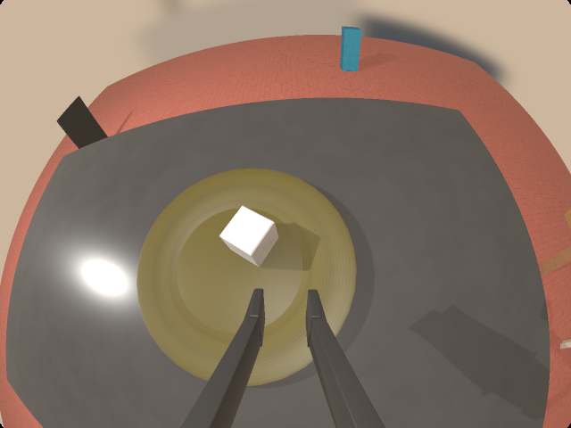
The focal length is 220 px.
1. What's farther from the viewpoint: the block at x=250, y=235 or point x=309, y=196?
Point x=309, y=196.
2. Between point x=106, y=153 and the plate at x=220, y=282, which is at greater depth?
Point x=106, y=153.
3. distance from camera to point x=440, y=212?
25.1 centimeters.
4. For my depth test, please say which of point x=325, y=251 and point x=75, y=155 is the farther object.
Point x=75, y=155.
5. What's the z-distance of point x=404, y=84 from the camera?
205.7 centimeters.
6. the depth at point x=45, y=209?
34.1 centimeters.
